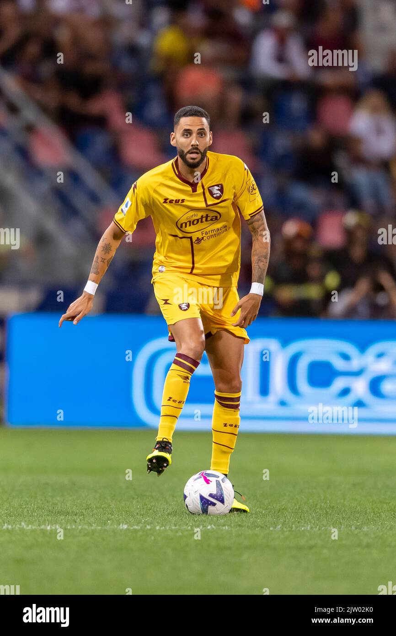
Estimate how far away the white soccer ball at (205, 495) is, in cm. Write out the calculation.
Opposite edges: (183, 492), (234, 492)
Physical span ≈ 29.4 cm
Span in pixels = 234 - 183 = 51 px
Focal length ≈ 1000 px
Distance from the camera = focal length × physical span / span in pixels = 1000 × 29.4 / 51 = 576.5 cm
